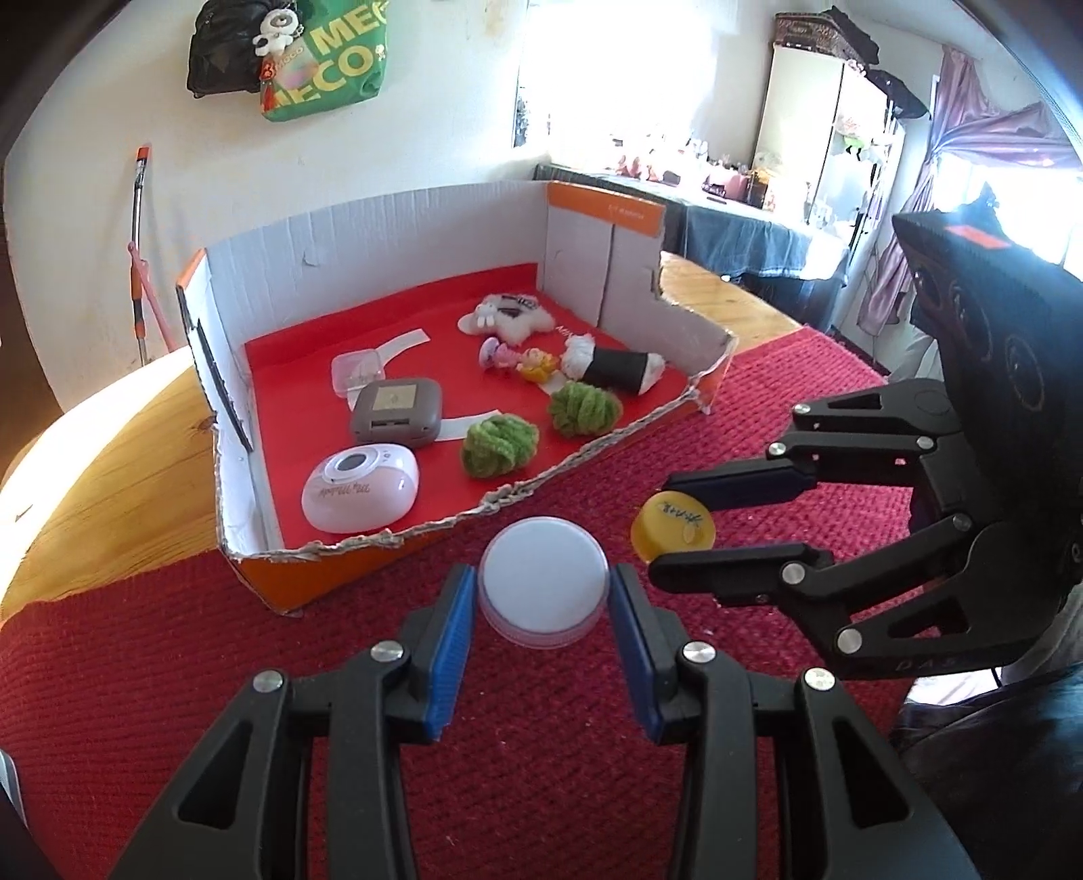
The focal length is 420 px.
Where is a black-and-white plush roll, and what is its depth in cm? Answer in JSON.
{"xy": [607, 367], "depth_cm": 23.0}
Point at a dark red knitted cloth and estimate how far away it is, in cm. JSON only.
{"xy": [543, 777], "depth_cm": 10.9}
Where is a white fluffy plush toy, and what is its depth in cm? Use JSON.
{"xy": [509, 316], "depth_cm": 28.8}
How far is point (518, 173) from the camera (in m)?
1.087
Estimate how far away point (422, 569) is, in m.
0.160
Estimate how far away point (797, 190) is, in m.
1.091
